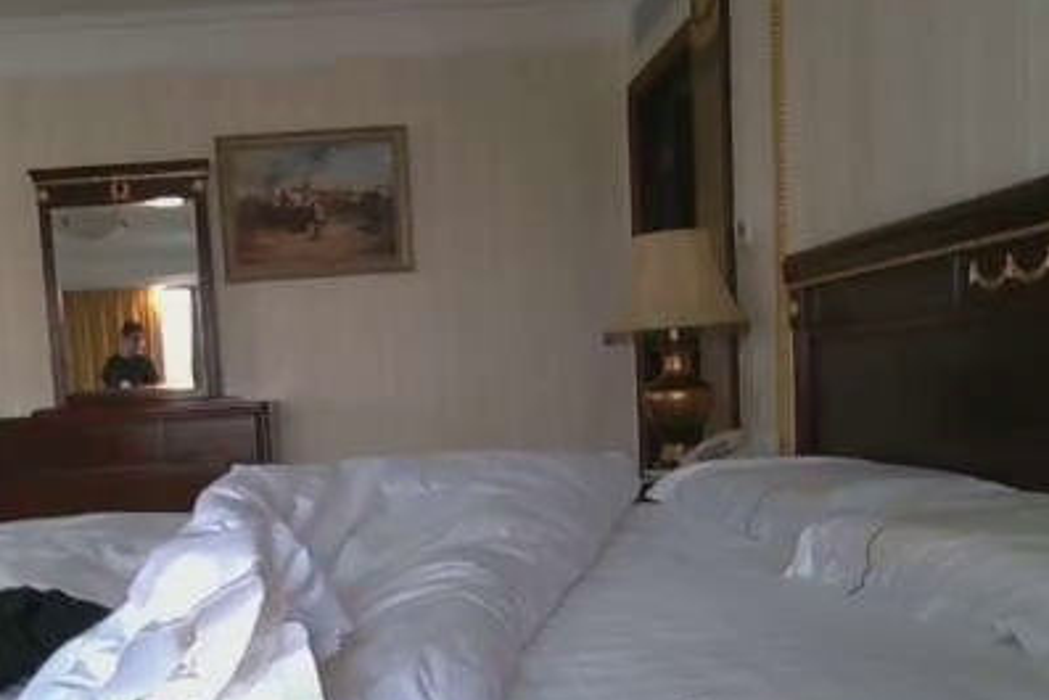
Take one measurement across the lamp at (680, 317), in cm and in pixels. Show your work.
Physical size ≈ 57.6 cm
Edge pixels: (657, 233), (709, 416)
Size in pixels = √((709 − 657)² + (416 − 233)²) = 190 px
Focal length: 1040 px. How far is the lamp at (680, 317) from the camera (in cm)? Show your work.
Depth = focal length × physical size ÷ size in pixels = 1040 × 57.6 ÷ 190 = 315.3 cm
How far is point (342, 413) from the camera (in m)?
4.51
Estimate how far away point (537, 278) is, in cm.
447.2
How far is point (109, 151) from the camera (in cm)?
437.4
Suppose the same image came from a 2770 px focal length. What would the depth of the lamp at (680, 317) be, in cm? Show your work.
Depth = focal length × physical size ÷ size in pixels = 2770 × 57.6 ÷ 190 = 839.7 cm
